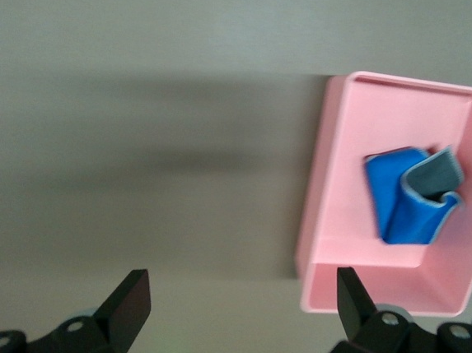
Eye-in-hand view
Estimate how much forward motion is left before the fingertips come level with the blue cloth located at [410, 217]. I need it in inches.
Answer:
11.2 in
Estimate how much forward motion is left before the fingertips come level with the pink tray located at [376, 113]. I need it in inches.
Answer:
12.0 in
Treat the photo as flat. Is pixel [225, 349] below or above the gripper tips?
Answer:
below
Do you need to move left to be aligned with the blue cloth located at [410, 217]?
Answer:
no
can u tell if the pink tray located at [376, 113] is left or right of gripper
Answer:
right
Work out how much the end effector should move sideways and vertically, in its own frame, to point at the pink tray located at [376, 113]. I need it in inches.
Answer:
6.8 in to the right / 3.4 in up
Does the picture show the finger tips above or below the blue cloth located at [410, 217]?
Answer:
below
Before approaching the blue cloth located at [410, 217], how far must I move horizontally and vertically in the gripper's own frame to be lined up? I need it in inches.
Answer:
8.8 in to the right / 2.4 in down
